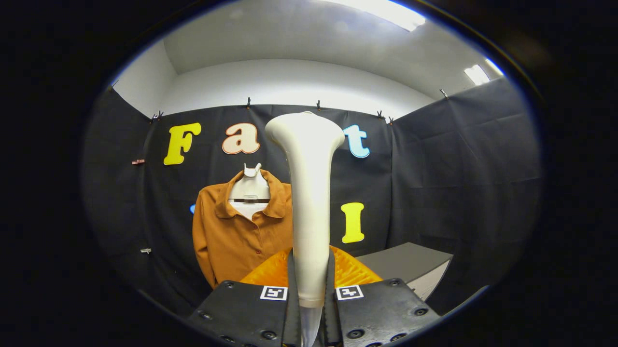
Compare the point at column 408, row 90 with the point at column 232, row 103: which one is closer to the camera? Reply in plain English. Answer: Checking the point at column 408, row 90 against the point at column 232, row 103, the one with less depth is the point at column 232, row 103.
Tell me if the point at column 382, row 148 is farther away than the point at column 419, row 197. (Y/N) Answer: Y
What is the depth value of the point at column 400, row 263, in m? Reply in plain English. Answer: Seen from the camera, the point at column 400, row 263 lies at a depth of 0.485 m.
